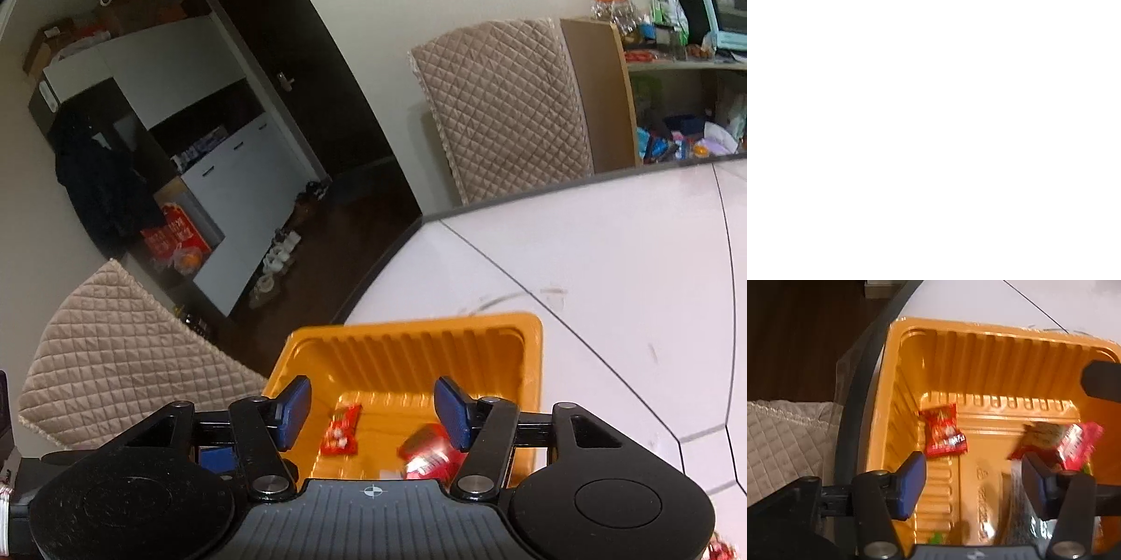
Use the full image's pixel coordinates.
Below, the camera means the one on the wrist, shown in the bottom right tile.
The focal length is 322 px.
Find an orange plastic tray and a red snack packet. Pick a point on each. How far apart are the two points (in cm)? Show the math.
Orange plastic tray: at (1005, 349), depth ≈ 27.1 cm
Red snack packet: at (944, 433), depth ≈ 25.3 cm
Offset across the image ≈ 8.5 cm
Depth offset = 27.1 - 25.3 = 1.8 cm
Total distance = √(offset across the image² + depth offset²) = √(8.5² + 1.8²) = 8.7 cm
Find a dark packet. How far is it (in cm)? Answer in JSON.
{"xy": [1018, 517], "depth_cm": 21.6}
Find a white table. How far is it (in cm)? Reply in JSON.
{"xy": [1091, 302], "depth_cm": 43.8}
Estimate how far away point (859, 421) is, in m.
0.267
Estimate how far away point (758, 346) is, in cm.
116.0
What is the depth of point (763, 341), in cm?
118.3
